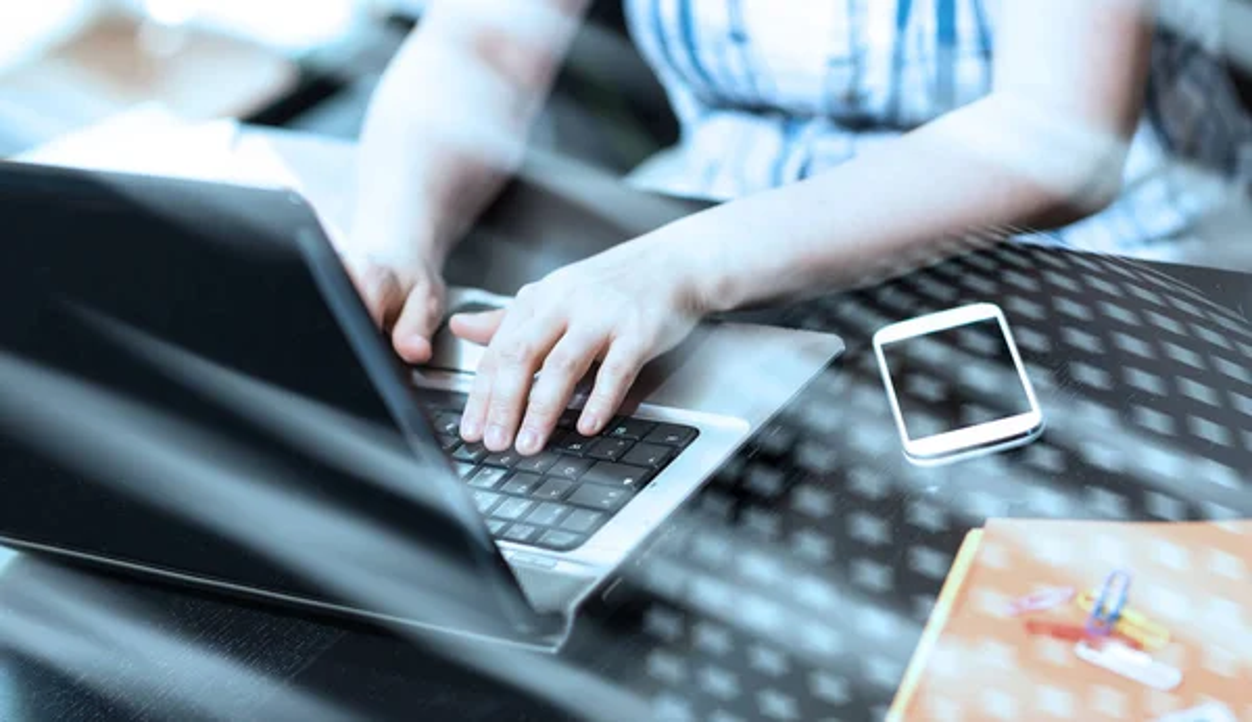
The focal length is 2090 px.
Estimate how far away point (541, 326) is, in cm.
139.1
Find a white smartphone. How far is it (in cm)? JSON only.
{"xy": [956, 384], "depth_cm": 134.3}
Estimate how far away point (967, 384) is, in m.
1.339
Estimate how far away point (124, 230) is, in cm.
102.4
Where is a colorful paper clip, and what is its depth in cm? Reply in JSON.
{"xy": [1071, 633], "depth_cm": 112.7}
